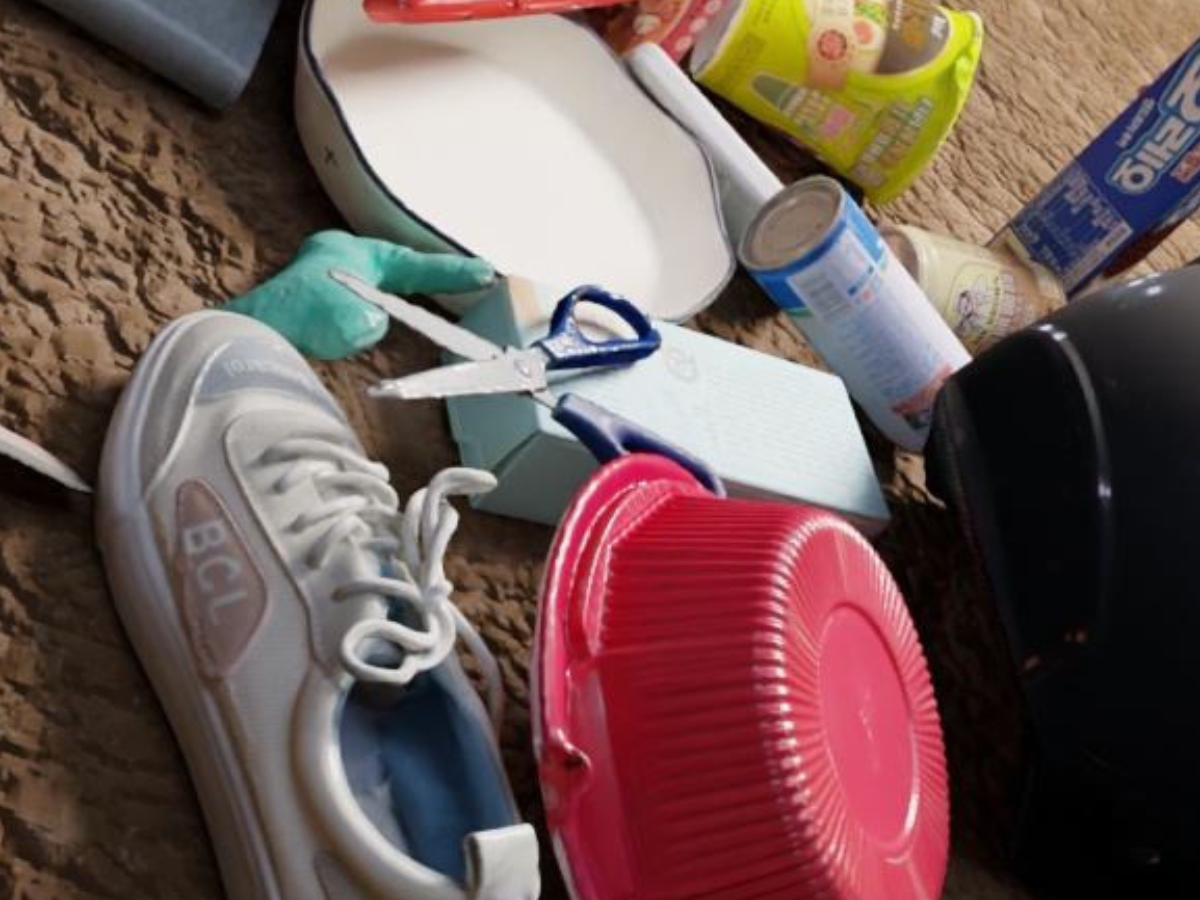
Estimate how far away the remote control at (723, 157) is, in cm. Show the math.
Edges: (635, 47), (745, 232)
Real size across the view ≈ 10.0 cm
Size in the image = √((745 - 635)² + (232 - 47)²) = 215 px
Focal length ≈ 1910 px
Depth = focal length · real size / size in the image = 1910 · 10.0 / 215 = 88.8 cm
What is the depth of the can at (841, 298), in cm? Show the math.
Edges: (752, 218), (930, 433)
Real size across the view ≈ 12.3 cm
Size in the image = √((930 - 752)² + (433 - 218)²) = 279 px
Depth = focal length · real size / size in the image = 1910 · 12.3 / 279 = 84.2 cm
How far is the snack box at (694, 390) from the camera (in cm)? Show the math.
Edges: (445, 410), (883, 489)
Real size across the view ≈ 17.0 cm
Size in the image = √((883 - 445)² + (489 - 410)²) = 445 px
Depth = focal length · real size / size in the image = 1910 · 17.0 / 445 = 73.0 cm
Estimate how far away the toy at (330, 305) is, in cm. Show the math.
Edges: (220, 305), (495, 272)
Real size across the view ≈ 9.8 cm
Size in the image = √((495 - 220)² + (305 - 272)²) = 277 px
Depth = focal length · real size / size in the image = 1910 · 9.8 / 277 = 67.6 cm
